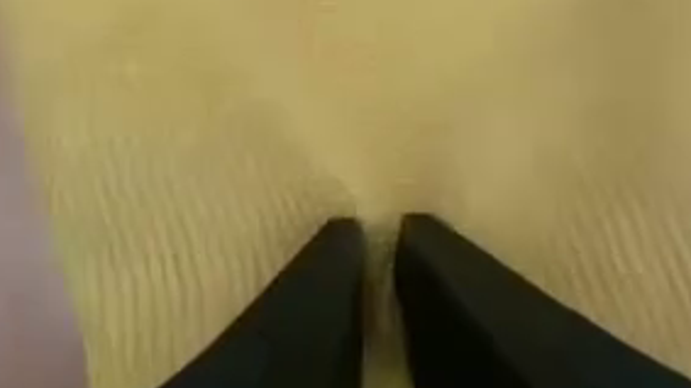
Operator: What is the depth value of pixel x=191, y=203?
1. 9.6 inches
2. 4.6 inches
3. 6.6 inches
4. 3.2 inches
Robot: 2. 4.6 inches
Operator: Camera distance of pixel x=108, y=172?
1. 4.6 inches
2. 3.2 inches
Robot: 1. 4.6 inches
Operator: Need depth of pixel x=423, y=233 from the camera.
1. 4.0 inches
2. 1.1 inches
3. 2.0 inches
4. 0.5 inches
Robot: 1. 4.0 inches
